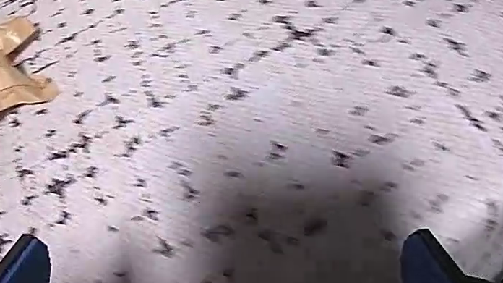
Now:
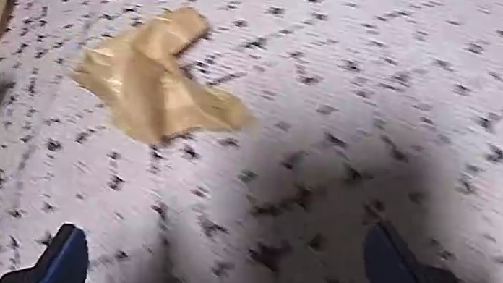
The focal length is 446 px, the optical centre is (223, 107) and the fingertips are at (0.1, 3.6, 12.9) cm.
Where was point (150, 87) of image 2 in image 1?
out of view
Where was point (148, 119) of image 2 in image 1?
out of view
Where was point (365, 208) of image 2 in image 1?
[127, 144]
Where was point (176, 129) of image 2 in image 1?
[4, 106]
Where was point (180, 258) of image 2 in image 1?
[2, 197]
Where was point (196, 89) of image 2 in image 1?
[18, 75]
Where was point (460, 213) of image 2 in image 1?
[200, 140]
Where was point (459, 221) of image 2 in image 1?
[198, 146]
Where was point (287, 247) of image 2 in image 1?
[72, 179]
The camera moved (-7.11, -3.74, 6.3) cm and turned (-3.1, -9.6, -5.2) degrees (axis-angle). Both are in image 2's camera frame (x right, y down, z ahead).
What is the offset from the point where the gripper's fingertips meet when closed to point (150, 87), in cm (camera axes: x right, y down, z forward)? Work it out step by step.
In image 1: out of view, so can't triangulate
Depth by eye ≈ 21.0 cm
Right of the camera = (x − centre x) × depth ÷ focal length = (150 − 223) × 21.0 ÷ 446 = -3.4 cm
Down from the camera = (y − centre y) × depth ÷ focal length = (87 − 107) × 21.0 ÷ 446 = -0.9 cm
From the fingertips = (right, down, depth) − fingertips = (-3.4, -0.9, 21.0) − (0.1, 3.6, 12.9) = (-3.5, -4.5, 8.1) cm
Is that point where the fingertips would close? no
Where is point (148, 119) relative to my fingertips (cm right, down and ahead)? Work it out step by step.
In image 1: out of view, so can't triangulate
Depth by eye ≈ 20.5 cm
Right of the camera = (x − centre x) × depth ÷ focal length = (148 − 223) × 20.5 ÷ 446 = -3.4 cm
Down from the camera = (y − centre y) × depth ÷ focal length = (119 − 107) × 20.5 ÷ 446 = 0.6 cm
From the fingertips = (right, down, depth) − fingertips = (-3.4, 0.6, 20.5) − (0.1, 3.6, 12.9) = (-3.5, -3.0, 7.6) cm
Is that point where the fingertips would close? no
